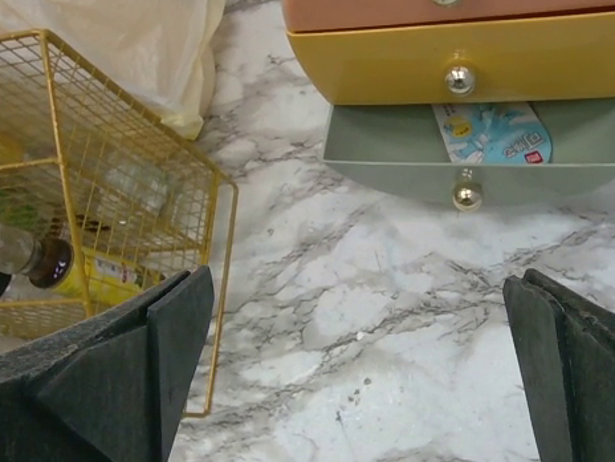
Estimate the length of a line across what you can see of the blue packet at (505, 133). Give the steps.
Actual span ≈ 8.4 cm
Edge pixels: (442, 133), (548, 133)
Span in the image = 548 - 442 = 106 px
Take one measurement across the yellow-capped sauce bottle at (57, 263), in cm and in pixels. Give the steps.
Actual span ≈ 3.5 cm
Edge pixels: (49, 289), (65, 240)
Span in the image = √((65 - 49)² + (289 - 240)²) = 52 px
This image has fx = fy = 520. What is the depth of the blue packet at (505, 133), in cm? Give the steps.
Depth = focal length × actual span / span in the image = 520 × 8.4 / 106 = 41.2 cm
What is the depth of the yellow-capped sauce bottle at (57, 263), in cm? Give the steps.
Depth = focal length × actual span / span in the image = 520 × 3.5 / 52 = 35.0 cm
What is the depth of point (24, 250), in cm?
33.3
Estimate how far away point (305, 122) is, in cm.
52.6
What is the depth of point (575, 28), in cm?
29.2
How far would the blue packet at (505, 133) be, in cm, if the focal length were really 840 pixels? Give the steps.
Depth = focal length × actual span / span in the image = 840 × 8.4 / 106 = 66.6 cm
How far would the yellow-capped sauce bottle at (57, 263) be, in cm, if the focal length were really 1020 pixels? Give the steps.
Depth = focal length × actual span / span in the image = 1020 × 3.5 / 52 = 68.7 cm
